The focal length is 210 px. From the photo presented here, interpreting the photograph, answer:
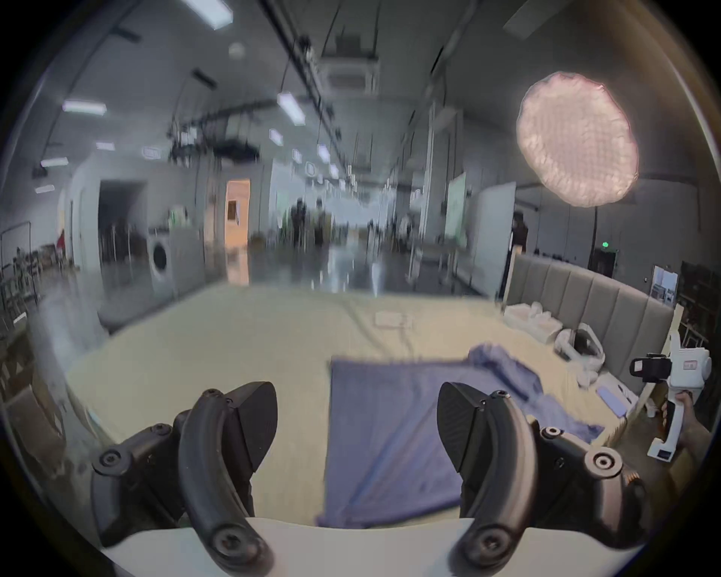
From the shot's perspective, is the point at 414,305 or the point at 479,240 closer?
the point at 414,305

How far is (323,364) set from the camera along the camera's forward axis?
566 mm

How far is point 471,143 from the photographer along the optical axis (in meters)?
5.253

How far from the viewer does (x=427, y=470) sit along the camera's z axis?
0.272 m

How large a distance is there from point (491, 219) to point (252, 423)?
12.761 feet

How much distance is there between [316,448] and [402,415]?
195 millimetres

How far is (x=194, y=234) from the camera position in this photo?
2.044 meters

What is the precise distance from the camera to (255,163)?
594.5cm

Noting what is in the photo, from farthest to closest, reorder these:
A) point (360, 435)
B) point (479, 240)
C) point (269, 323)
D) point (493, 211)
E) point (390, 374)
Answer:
1. point (479, 240)
2. point (493, 211)
3. point (269, 323)
4. point (390, 374)
5. point (360, 435)

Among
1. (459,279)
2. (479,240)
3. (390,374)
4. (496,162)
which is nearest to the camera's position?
(390,374)

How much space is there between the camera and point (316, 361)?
578 millimetres

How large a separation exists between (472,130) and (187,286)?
8362 mm

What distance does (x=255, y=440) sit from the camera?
0.235ft

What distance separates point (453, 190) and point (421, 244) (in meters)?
1.938

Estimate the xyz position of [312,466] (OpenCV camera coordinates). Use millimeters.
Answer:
(-81, 300, 275)

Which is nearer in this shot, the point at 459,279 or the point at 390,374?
the point at 390,374

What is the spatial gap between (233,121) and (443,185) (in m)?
7.334

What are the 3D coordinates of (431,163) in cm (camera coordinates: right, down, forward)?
(206.9, -366.8, 531.4)

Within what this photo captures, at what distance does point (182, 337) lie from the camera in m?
0.559

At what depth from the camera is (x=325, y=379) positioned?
504 mm

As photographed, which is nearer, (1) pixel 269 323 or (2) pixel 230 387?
(2) pixel 230 387

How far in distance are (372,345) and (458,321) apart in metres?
0.483

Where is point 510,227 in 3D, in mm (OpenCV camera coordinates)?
(2122, -889, 2468)
